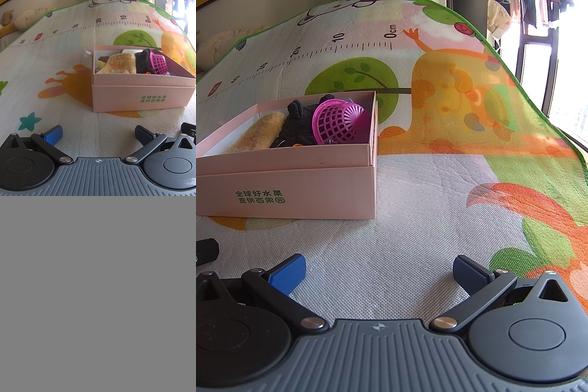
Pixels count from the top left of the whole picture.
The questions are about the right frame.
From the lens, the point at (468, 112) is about 0.334 metres away.
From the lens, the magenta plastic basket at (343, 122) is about 0.207 metres away.
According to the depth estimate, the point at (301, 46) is 0.363 metres from the camera.
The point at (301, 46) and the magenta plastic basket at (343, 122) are 0.318 metres apart.
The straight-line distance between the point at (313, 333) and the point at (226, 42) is 1.142 metres.
